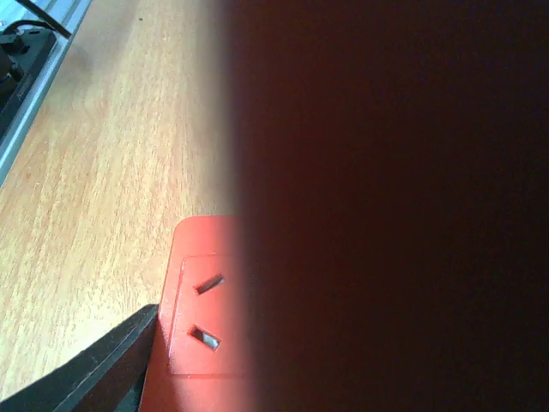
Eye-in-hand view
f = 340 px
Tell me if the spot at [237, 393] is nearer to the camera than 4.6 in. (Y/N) Y
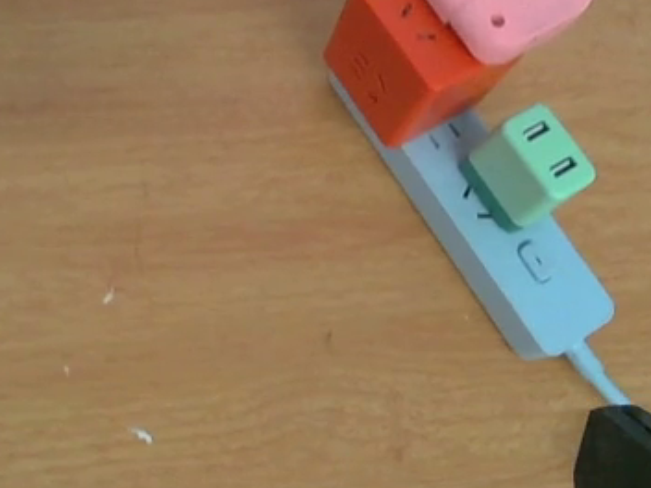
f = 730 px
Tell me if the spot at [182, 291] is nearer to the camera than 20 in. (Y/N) Y
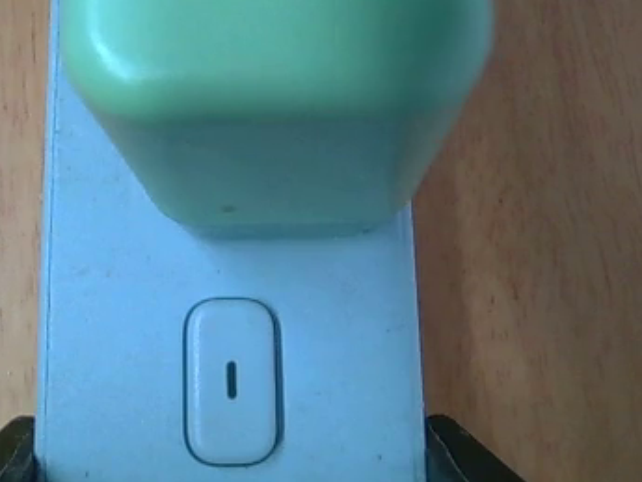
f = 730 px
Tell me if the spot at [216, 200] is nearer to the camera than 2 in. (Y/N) N
